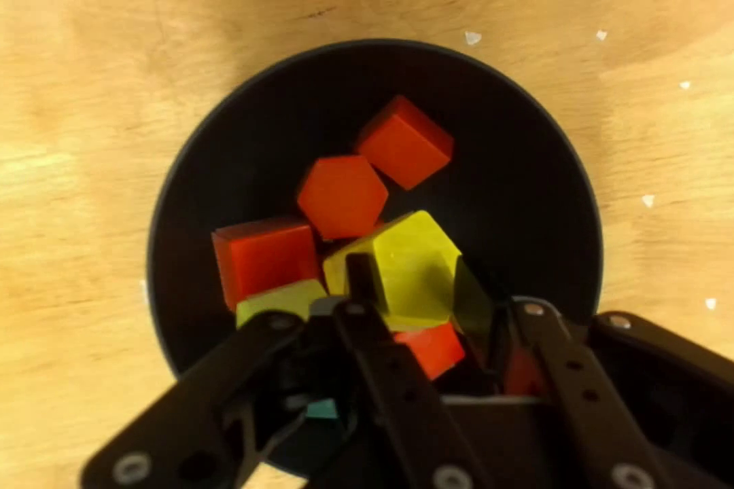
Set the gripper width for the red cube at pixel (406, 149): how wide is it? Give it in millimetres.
Approximately 35 millimetres.
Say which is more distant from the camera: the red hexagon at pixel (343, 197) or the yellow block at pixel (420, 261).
The red hexagon.
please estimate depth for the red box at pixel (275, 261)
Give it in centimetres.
Approximately 19.7 centimetres.
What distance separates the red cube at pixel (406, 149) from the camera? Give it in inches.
Approximately 8.2 inches.
